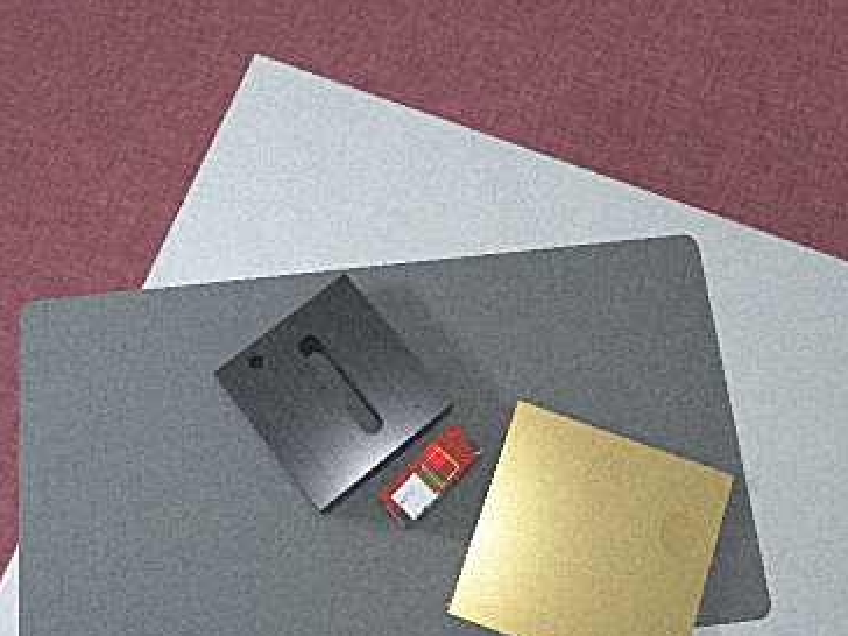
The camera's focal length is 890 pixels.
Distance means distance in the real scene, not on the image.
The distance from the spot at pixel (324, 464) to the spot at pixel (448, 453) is 91 millimeters.
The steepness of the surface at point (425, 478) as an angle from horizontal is 0 deg.
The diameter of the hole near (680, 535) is 33 millimeters.
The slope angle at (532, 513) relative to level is 0 deg.
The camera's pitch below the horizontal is 75 deg.
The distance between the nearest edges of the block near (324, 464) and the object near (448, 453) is 9 millimeters.
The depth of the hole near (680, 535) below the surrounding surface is 8 millimeters.
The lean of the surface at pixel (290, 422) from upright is 90 deg.
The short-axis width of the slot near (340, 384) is 16 millimeters.
